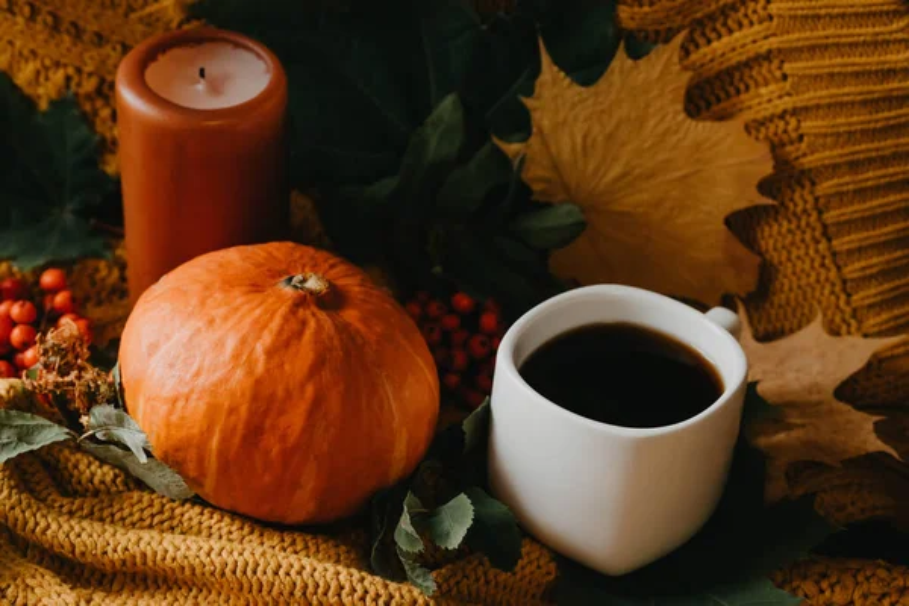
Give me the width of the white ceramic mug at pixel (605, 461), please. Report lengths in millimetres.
roughly 88 millimetres

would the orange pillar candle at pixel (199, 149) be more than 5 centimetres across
yes

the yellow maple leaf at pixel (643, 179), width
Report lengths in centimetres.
roughly 13.4 centimetres

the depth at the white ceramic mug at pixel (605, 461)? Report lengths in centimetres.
roughly 58.5 centimetres

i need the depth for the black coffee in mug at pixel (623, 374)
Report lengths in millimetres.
roughly 628 millimetres

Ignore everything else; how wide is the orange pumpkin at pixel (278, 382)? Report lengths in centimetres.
roughly 11.7 centimetres

